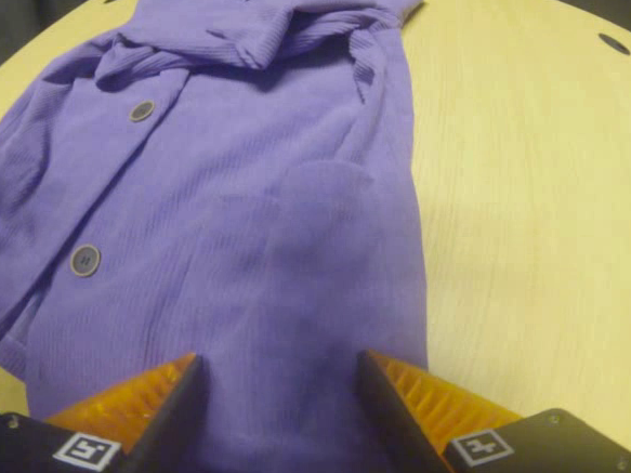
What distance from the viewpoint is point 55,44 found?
1.147 feet

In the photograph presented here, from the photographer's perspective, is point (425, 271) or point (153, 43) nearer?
point (425, 271)

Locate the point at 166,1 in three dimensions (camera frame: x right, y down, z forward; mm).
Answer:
(-173, -321, 298)

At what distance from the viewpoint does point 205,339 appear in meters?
0.144

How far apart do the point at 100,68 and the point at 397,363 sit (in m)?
0.331

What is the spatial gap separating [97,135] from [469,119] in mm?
268

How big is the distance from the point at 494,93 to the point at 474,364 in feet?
0.721

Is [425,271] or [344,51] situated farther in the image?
[344,51]

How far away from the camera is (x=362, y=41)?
0.225 metres

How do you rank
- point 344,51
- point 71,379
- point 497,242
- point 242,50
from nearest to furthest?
point 71,379
point 497,242
point 242,50
point 344,51

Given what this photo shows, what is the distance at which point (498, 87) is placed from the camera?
0.754 feet

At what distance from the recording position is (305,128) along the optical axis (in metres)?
0.205

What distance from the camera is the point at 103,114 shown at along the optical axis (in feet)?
0.723

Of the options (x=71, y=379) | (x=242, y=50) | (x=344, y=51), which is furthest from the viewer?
(x=344, y=51)

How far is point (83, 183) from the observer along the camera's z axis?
19.0 cm

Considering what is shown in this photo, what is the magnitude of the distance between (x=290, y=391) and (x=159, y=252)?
0.100 m

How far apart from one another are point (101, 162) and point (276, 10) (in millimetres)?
173

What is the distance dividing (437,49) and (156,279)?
0.305 metres

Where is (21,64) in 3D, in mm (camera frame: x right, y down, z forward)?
(-467, -311, 336)

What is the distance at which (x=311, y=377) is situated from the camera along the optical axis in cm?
13.5

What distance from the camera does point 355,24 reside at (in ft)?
0.731

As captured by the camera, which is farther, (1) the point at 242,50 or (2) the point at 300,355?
(1) the point at 242,50

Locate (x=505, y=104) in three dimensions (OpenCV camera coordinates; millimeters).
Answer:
(148, -111, 219)
